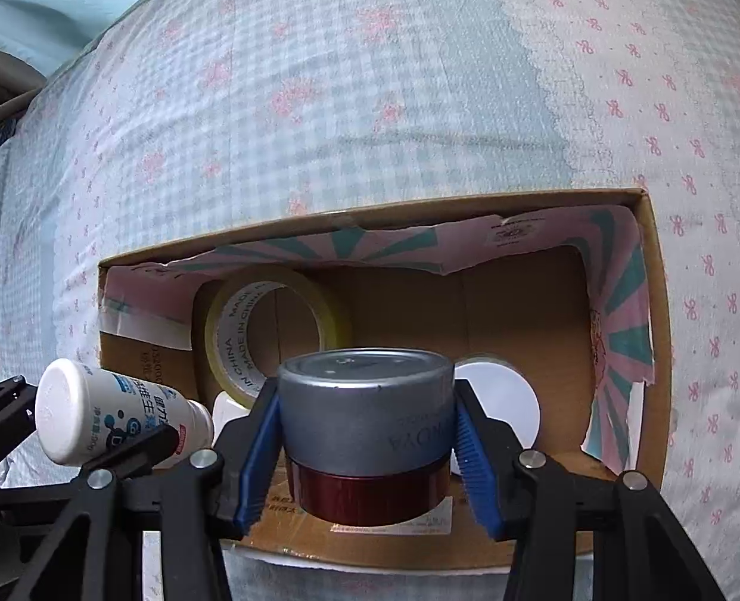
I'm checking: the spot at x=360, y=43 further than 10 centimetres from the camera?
yes
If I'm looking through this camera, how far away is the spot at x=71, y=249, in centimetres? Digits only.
35.6
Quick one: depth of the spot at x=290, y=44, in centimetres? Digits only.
27.4
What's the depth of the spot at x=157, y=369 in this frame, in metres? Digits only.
0.235
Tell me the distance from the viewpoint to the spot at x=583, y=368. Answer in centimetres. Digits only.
20.6
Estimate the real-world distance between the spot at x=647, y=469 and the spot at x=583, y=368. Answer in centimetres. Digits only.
9.4
